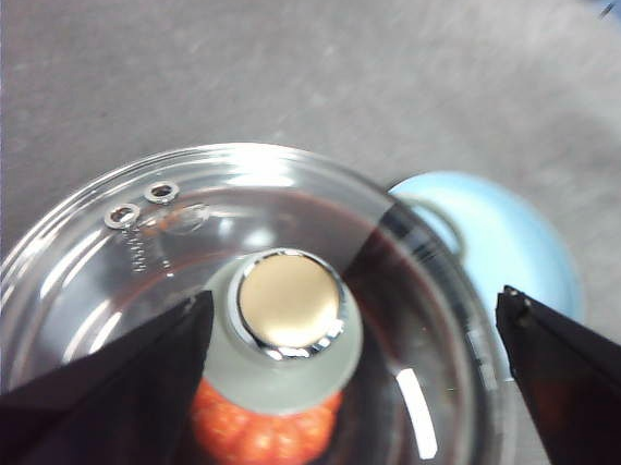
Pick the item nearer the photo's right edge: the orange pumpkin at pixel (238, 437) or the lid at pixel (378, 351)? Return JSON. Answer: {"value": "the lid"}
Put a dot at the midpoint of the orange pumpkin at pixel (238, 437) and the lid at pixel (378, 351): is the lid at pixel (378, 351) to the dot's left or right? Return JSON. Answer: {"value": "right"}
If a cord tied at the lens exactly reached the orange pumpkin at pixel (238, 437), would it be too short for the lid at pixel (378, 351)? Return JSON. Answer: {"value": "yes"}
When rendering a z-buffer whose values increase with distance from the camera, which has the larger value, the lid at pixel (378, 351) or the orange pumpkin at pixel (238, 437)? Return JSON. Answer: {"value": "the lid"}
